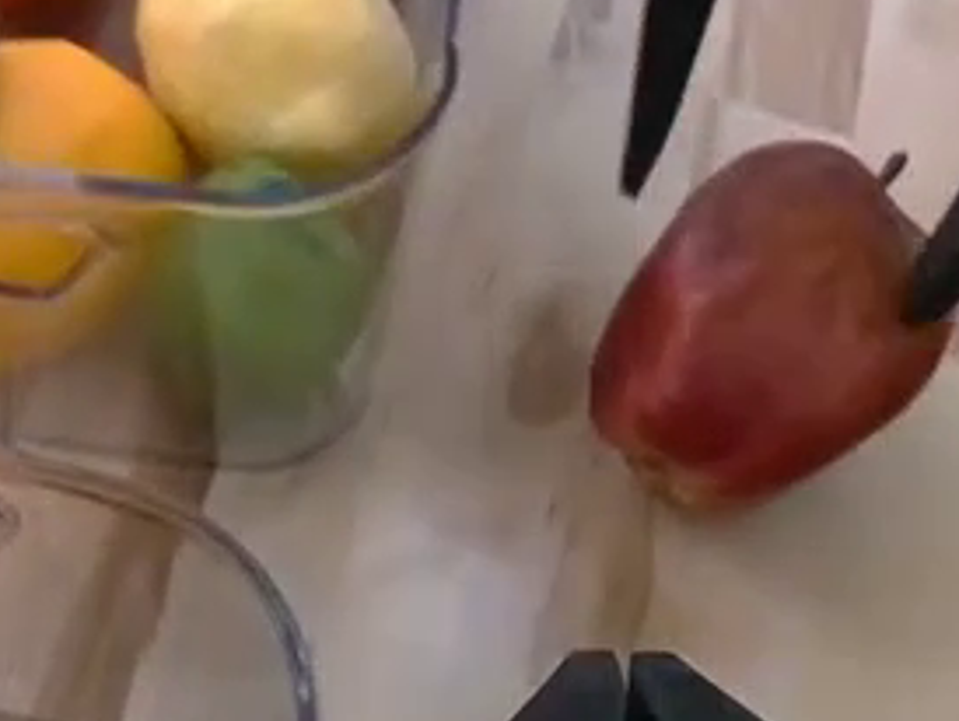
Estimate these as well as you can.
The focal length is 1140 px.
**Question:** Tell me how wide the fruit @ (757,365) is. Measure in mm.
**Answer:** 75 millimeters.

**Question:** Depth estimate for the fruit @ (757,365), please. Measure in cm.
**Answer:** 22.0 centimeters.

